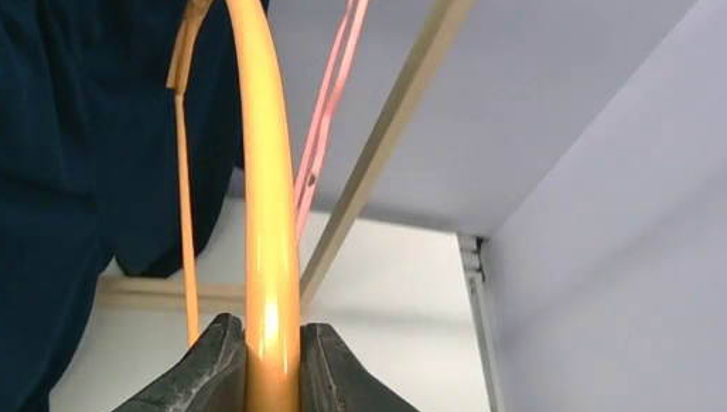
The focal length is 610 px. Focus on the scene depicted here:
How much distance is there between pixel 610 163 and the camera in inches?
26.84

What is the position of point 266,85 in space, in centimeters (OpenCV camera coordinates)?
(-2.4, -2.9, 15.0)

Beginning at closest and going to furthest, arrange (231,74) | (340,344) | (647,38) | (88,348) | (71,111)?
(340,344) < (71,111) < (231,74) < (88,348) < (647,38)

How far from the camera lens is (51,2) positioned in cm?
26.4

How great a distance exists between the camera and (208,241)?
2.116 ft

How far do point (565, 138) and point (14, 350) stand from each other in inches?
23.94

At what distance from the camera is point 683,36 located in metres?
0.622

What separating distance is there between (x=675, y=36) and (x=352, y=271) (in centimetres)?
40.3

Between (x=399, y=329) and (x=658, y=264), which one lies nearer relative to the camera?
(x=658, y=264)

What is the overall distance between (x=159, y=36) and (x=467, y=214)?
538mm

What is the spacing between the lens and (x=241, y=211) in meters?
0.739

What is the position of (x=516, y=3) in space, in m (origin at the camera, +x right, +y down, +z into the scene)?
(0.139, -0.186, 0.604)

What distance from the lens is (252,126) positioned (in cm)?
14.2

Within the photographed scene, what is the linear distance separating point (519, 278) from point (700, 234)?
26.1 centimetres

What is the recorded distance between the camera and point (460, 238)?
33.75 inches

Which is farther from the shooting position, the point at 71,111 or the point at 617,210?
the point at 617,210

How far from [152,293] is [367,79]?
1.039 ft

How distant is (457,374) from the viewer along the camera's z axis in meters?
0.701

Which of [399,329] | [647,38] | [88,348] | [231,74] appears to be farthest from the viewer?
[399,329]

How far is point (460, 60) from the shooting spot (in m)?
0.646

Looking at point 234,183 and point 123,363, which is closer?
point 123,363

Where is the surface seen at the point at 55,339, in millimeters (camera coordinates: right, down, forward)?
(-243, 104, 448)
